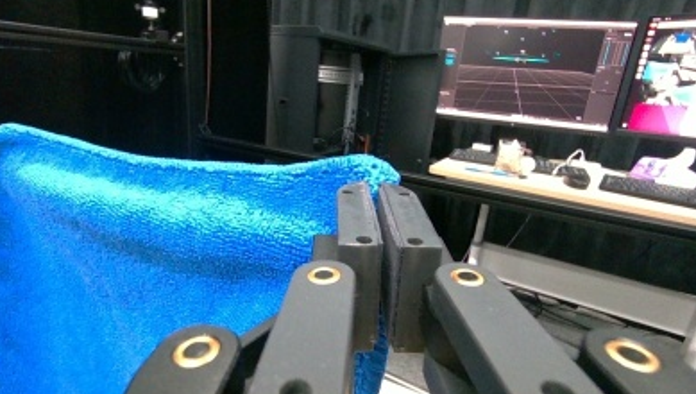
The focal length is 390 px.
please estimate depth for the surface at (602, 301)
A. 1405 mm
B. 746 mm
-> A
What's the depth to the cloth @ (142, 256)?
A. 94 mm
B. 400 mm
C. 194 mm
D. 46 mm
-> C
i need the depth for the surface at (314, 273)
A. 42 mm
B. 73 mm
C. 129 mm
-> B
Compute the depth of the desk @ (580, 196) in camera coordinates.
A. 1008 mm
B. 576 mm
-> A
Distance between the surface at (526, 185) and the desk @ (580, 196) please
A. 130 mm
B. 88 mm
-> A
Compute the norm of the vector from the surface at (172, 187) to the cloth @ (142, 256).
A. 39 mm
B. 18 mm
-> A
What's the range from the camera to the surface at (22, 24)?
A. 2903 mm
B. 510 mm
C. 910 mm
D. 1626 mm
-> C
